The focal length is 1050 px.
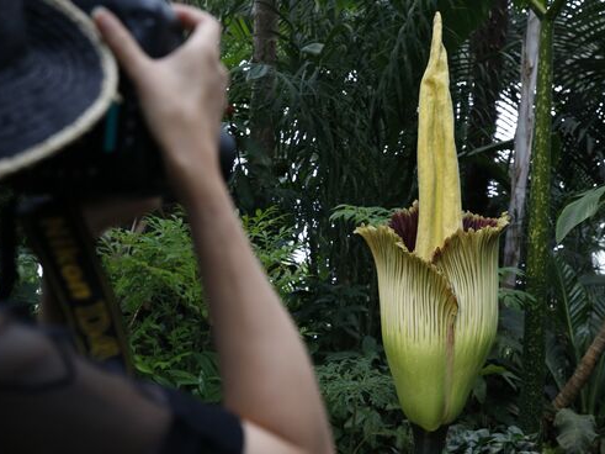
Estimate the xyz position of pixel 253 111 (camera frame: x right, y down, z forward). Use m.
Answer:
(-0.17, -0.40, 3.66)

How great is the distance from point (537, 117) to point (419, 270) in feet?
2.29

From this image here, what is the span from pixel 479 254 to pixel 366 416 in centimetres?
61

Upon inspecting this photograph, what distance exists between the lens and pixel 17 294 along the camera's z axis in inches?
79.0

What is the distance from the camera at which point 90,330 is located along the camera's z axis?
0.58m

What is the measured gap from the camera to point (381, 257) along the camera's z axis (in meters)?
2.68

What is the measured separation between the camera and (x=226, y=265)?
0.57m

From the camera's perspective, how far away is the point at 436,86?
8.94 ft

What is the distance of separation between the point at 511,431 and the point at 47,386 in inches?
107

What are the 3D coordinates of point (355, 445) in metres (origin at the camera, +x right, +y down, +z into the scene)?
(0.15, 0.63, 3.01)

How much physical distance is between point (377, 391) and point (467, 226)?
502mm

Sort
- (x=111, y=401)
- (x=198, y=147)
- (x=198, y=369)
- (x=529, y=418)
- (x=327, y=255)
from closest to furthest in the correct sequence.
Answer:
(x=111, y=401) < (x=198, y=147) < (x=198, y=369) < (x=529, y=418) < (x=327, y=255)

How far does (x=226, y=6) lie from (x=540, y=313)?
6.01 feet

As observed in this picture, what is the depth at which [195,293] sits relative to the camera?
2203 mm

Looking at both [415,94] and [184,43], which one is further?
[415,94]

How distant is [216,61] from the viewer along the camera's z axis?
1.99ft

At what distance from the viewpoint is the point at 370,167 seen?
3.89 m

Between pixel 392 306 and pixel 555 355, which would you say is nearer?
pixel 392 306

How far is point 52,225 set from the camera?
23.1 inches

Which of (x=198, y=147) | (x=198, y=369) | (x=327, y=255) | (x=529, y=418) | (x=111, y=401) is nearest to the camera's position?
(x=111, y=401)

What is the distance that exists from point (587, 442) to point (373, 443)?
83 cm

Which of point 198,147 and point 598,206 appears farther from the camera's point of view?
point 598,206

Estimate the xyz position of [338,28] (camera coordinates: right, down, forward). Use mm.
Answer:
(131, -723, 3857)
